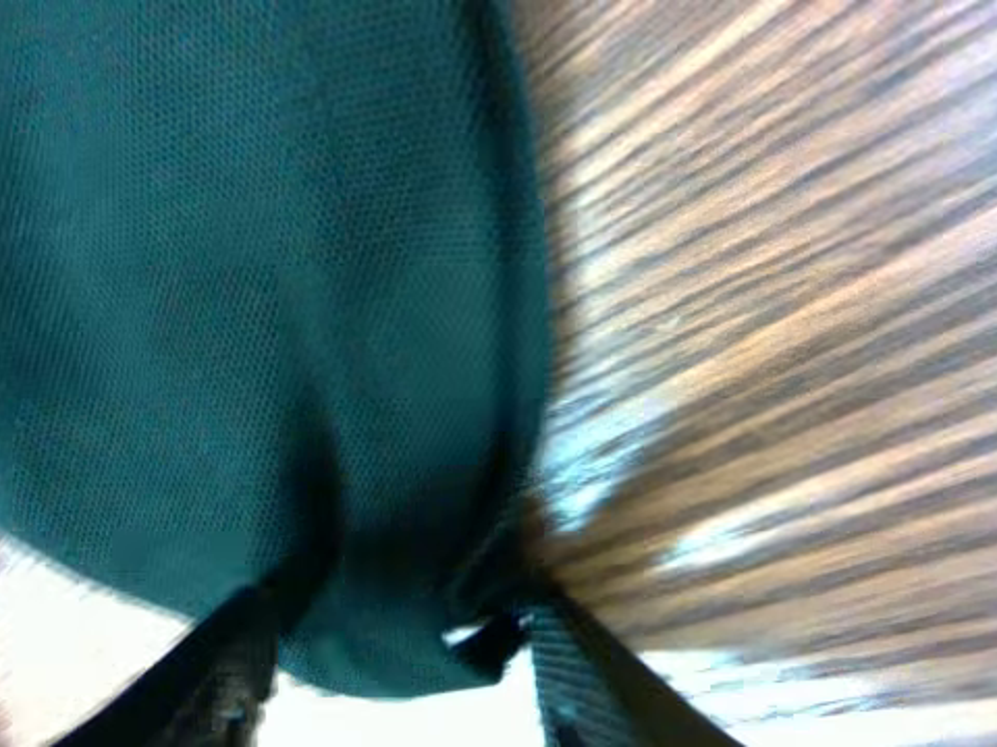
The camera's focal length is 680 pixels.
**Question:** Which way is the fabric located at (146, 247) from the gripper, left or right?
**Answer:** left

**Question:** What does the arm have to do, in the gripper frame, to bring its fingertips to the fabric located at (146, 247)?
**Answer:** left: 1.4 inches, then up: 1.9 inches, then forward: 0.7 inches

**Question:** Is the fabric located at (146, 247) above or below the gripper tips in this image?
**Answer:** above

